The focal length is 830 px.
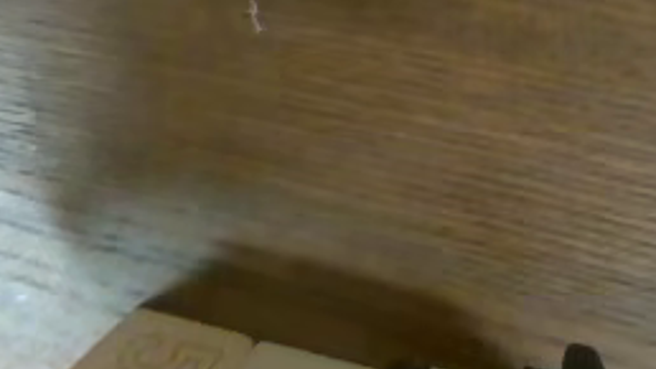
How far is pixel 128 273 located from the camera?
0.617 ft

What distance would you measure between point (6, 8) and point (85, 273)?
0.195 ft

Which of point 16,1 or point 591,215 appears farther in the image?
point 16,1

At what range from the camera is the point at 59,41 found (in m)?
0.169

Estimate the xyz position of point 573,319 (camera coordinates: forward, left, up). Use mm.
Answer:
(151, -46, -25)

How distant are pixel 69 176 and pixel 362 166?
0.066 metres

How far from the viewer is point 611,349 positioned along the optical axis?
0.151m

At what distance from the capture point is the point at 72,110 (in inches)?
6.88

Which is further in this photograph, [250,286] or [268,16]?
[250,286]

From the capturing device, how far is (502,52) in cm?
13.5

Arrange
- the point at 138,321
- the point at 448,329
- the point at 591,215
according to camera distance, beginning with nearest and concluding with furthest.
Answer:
the point at 591,215 → the point at 448,329 → the point at 138,321

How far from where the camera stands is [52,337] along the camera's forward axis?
20.5 cm

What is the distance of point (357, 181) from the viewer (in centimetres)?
15.6

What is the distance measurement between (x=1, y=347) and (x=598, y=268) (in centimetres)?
14.5

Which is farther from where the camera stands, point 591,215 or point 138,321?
point 138,321

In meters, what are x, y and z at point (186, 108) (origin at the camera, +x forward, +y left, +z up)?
(0.164, 0.027, 0.015)

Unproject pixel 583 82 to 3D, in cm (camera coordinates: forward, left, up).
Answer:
(13.2, -4.3, 1.7)

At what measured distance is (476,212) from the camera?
150mm

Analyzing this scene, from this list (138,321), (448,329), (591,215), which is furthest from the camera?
(138,321)

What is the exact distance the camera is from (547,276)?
0.491 feet

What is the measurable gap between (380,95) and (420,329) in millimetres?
49

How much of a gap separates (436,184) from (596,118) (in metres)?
0.032
